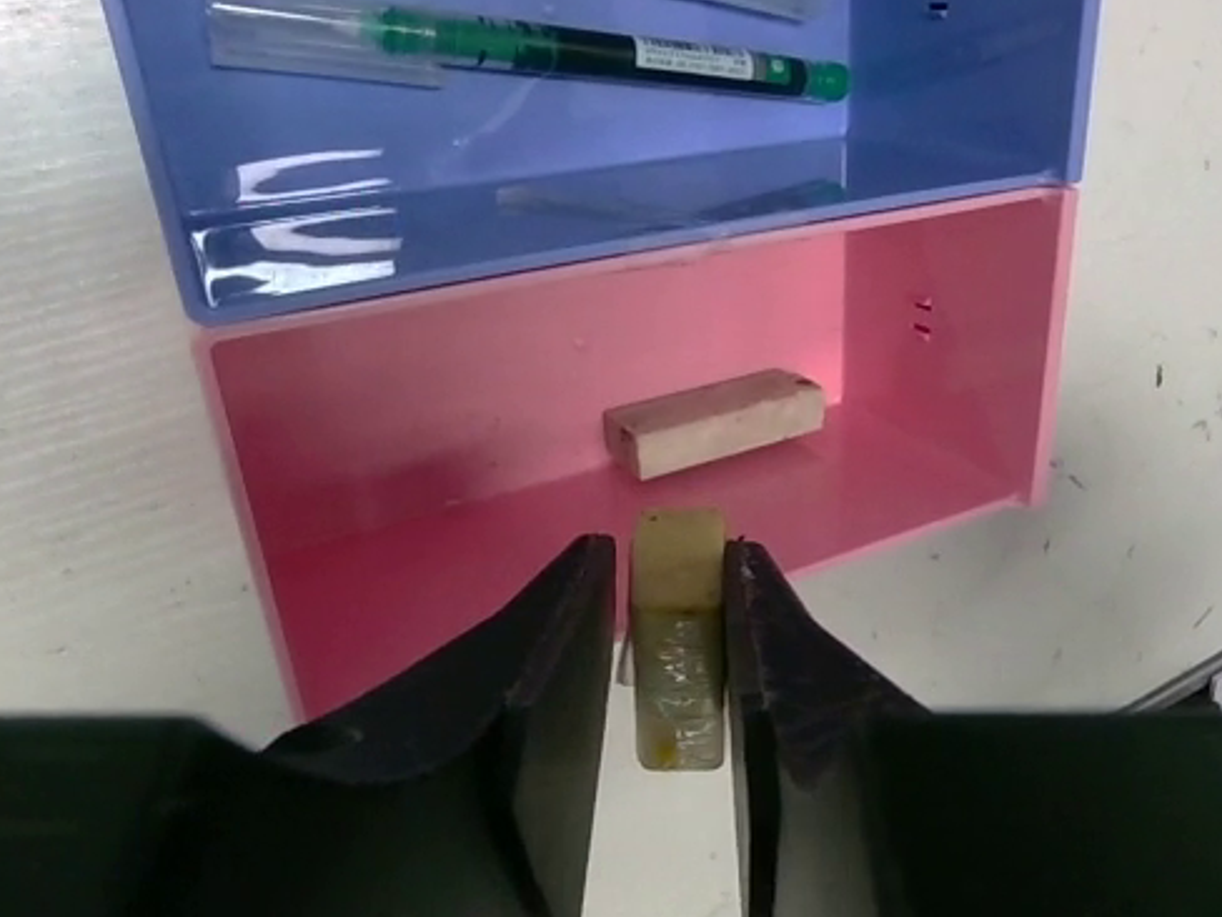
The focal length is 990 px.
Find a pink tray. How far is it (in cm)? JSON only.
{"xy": [411, 439], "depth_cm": 22.6}
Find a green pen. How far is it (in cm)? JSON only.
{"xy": [261, 26], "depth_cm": 18.2}
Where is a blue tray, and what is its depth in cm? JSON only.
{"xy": [306, 191], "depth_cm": 19.6}
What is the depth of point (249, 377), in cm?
20.4
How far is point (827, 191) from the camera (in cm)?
21.0
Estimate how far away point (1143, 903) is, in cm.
3.1
